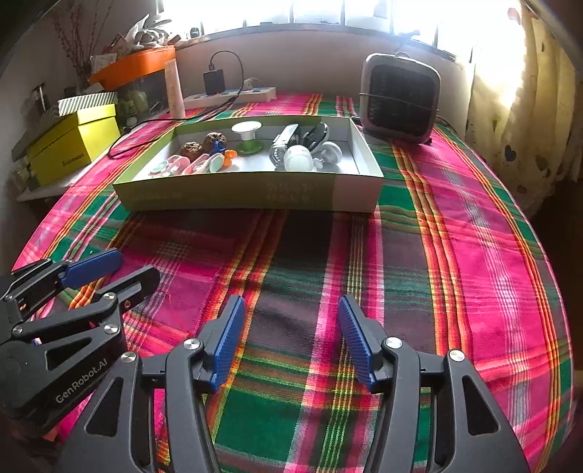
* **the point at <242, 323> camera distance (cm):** 10.9
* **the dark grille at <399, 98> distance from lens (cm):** 23.7
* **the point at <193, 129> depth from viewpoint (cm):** 25.8
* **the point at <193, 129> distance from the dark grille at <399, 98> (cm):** 28.9
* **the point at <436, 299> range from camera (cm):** 12.3
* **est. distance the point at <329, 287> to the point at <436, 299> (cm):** 7.5
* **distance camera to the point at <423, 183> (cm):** 20.9
